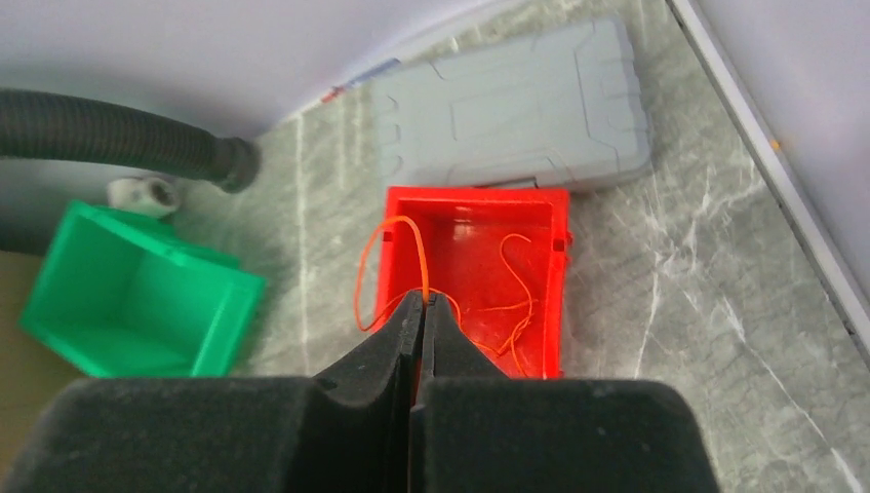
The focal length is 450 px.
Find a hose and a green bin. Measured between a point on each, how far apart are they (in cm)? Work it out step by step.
Hose: at (58, 127), depth ~ 29.8 cm
Green bin: at (143, 302), depth ~ 44.3 cm
Gap in the image plane ~ 14.3 cm
Depth gap = 44.3 - 29.8 = 14.5 cm
Total distance = sqrt(gap in the image plane**2 + depth gap**2) = sqrt(14.3**2 + 14.5**2) = 20.4 cm
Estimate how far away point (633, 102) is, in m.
0.30
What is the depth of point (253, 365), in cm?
40.4
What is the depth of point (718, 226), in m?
0.32
